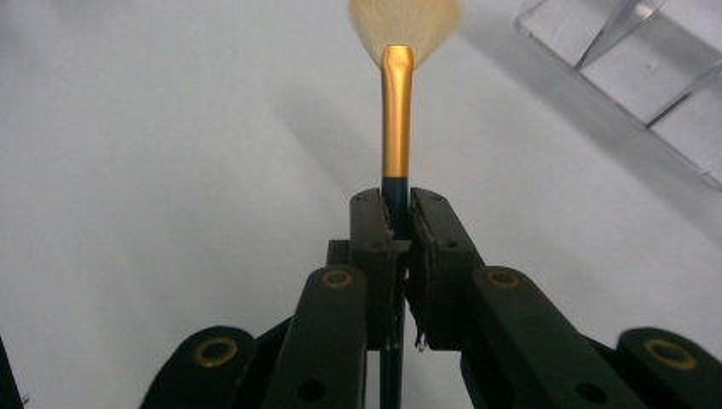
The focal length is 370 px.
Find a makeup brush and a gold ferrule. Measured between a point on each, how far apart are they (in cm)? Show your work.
Makeup brush: at (404, 28), depth ~ 8.9 cm
Gold ferrule: at (397, 58), depth ~ 8.8 cm
Gap in the image plane ~ 0.8 cm
Depth gap = 8.9 - 8.8 = 0.1 cm
Total distance = sqrt(gap in the image plane**2 + depth gap**2) = sqrt(0.8**2 + 0.1**2) = 0.8 cm
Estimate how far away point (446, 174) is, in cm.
17.2
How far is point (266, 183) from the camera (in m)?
0.180
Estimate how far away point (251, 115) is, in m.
0.193
